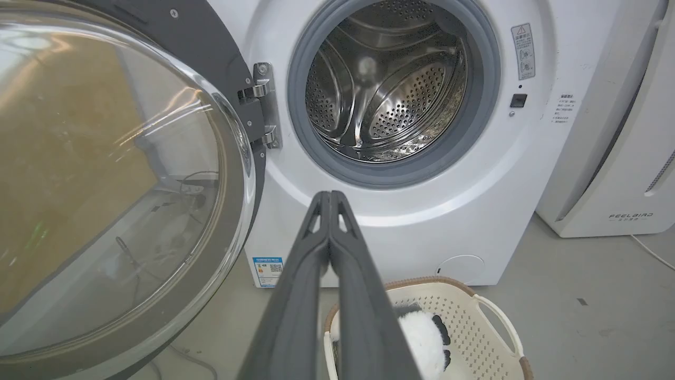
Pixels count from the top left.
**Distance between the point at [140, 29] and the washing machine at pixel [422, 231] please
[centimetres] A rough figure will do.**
53 centimeters

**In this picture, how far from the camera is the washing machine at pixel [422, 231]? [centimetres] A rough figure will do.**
53 centimeters

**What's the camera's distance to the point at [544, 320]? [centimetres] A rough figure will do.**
58 centimeters

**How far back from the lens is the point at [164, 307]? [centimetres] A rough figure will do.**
29 centimeters

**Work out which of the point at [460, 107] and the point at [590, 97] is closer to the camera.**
the point at [460, 107]

